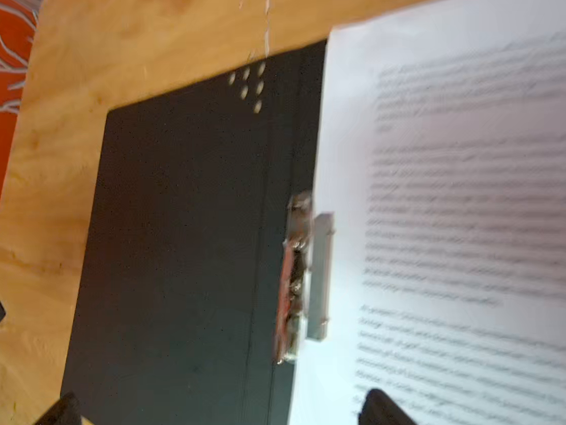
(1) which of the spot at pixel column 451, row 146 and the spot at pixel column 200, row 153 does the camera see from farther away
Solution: The spot at pixel column 200, row 153.
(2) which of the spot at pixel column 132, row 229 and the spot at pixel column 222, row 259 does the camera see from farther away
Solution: The spot at pixel column 132, row 229.
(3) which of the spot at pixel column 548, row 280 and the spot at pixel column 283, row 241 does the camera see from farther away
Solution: The spot at pixel column 283, row 241.
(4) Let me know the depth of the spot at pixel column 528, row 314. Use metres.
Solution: About 0.169 m.
